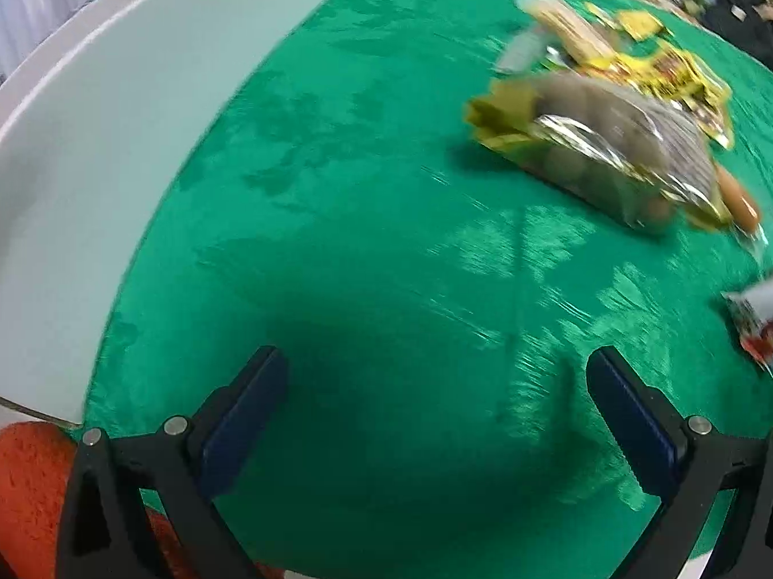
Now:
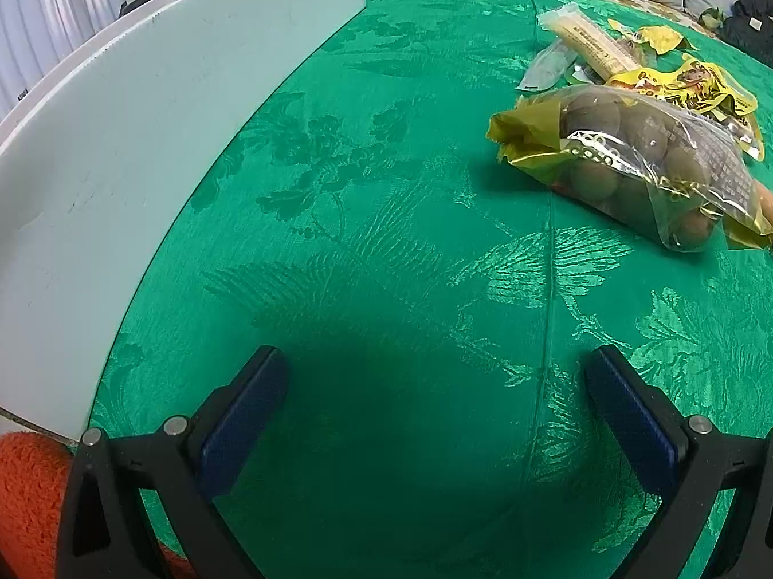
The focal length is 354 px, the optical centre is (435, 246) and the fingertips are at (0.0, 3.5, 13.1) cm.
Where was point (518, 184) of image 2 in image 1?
[491, 162]
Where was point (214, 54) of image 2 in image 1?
[199, 35]
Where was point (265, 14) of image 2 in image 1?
out of view
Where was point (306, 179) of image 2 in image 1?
[290, 157]
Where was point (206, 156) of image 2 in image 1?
[191, 135]
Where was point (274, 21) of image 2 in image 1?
[257, 0]
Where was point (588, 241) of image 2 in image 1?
[556, 218]
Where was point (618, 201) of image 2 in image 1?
[585, 183]
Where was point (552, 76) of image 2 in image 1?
[526, 59]
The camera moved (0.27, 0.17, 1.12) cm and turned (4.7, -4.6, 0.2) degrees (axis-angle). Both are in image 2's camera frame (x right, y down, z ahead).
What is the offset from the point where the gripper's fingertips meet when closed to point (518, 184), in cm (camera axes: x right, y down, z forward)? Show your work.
Same point in image 1: (491, 162)
Lens distortion: small
Without the rotation = (491, 162) rotated by (-4.7, 4.6, -0.2) degrees = (519, 191)
Parallax in y = 191 - 184 = 7 px, too small to triangulate
Depth ~ 16.9 cm
Right of the camera = (x - centre x) * depth / focal length = (518 - 435) * 16.9 / 354 = 4.0 cm
Down from the camera = (y - centre y) * depth / focal length = (184 - 246) * 16.9 / 354 = -3.0 cm
Offset = (right, down, depth) - fingertips = (4.0, -3.0, 16.9) - (0.0, 3.5, 13.1) = (4.0, -6.5, 3.8) cm
Would closing now pinch that exact spot? no
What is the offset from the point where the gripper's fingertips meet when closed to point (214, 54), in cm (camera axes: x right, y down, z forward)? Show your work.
Same point in image 1: (199, 35)
Lens distortion: too large to triangulate
Depth ~ 15.9 cm
Right of the camera ~ -13.3 cm
Down from the camera ~ -11.5 cm
Offset = (right, down, depth) - fingertips = (-13.3, -11.5, 15.9) - (0.0, 3.5, 13.1) = (-13.3, -15.0, 2.8) cm
Would closing now pinch that exact spot? no
